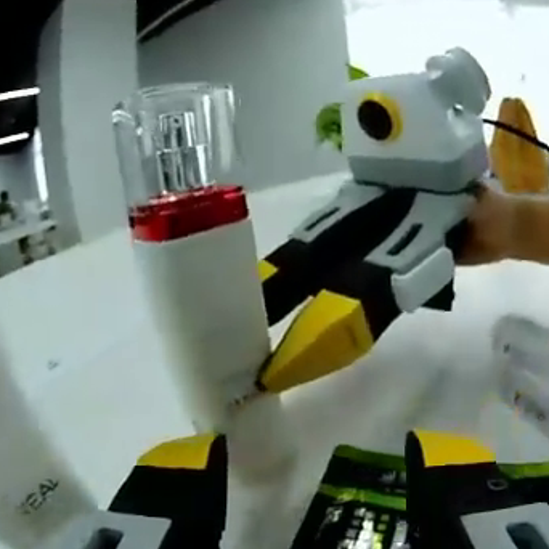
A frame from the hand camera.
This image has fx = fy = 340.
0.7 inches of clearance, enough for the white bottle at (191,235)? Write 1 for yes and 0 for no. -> 0
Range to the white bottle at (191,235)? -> 103 millimetres
